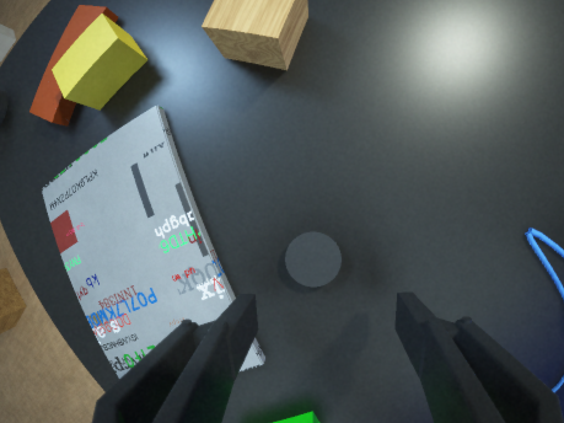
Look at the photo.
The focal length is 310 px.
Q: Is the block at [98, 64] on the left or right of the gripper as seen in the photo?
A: Left.
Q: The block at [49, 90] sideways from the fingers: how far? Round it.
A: Left: 22 cm.
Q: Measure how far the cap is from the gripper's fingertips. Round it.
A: 4 cm.
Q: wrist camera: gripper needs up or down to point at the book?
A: Up.
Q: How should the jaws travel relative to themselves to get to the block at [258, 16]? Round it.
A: Left: 4 cm, up: 16 cm and back: 1 cm.
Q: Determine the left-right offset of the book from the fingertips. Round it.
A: Left: 13 cm.
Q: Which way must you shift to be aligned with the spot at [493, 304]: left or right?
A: Right.
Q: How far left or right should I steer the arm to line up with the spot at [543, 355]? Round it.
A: Right: 19 cm.
